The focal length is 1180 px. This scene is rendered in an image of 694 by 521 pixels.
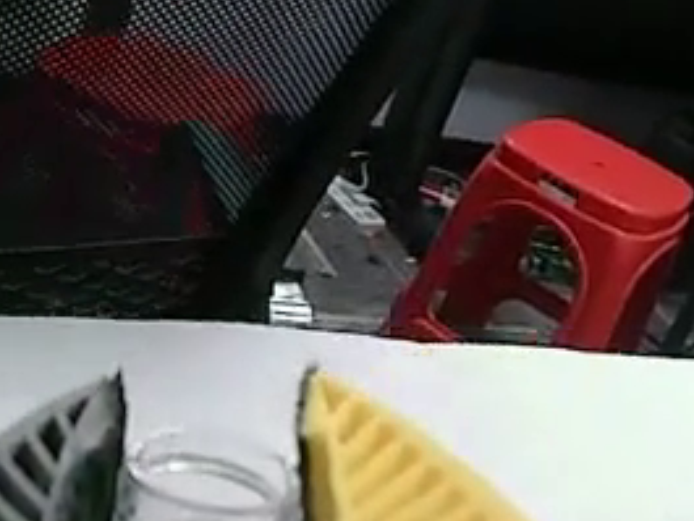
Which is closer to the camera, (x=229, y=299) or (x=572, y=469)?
(x=572, y=469)

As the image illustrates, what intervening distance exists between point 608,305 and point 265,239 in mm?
1303

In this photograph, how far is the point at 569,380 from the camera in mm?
531

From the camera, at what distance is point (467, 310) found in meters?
2.11

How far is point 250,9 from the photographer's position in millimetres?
524

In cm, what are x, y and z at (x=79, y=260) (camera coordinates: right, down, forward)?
(-14.2, 0.0, 62.0)

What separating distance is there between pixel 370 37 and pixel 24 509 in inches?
19.00

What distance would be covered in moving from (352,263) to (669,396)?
1864mm

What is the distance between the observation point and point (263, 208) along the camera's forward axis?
664 millimetres

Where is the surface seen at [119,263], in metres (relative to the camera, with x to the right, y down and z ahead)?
(-0.124, 0.002, 0.639)

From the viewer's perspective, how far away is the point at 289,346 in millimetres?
482

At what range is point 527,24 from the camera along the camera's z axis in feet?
8.51

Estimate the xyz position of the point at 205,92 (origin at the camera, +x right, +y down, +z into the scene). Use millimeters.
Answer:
(-68, -81, 564)

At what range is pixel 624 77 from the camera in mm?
2741

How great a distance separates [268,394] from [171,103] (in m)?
0.18

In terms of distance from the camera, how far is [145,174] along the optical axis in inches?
23.44

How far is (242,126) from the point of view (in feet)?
1.96

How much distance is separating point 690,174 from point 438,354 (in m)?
2.41

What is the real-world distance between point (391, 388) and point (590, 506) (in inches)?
3.36
